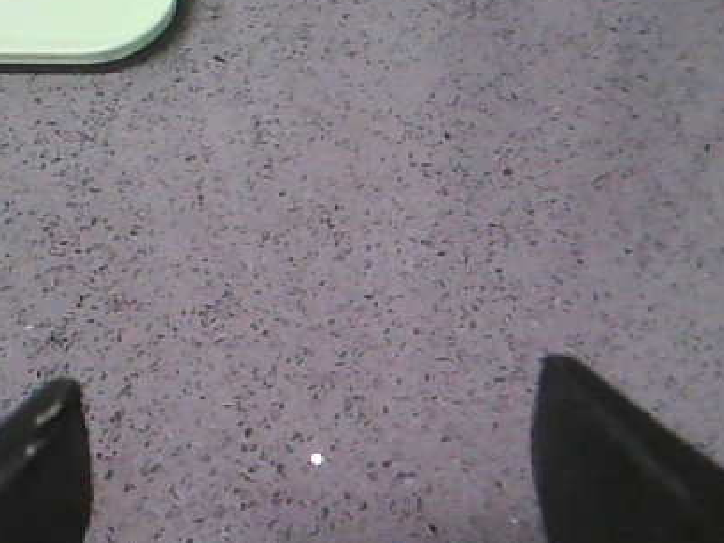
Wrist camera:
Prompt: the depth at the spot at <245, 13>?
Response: 36.3 centimetres.

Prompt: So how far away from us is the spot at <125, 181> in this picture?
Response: 31.8 centimetres.

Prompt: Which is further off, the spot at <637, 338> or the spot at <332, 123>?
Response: The spot at <332, 123>.

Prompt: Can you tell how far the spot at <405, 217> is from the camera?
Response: 31.1 centimetres.

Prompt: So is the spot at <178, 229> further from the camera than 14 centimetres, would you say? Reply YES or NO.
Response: YES.

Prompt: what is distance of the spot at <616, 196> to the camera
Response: 31.7 centimetres.

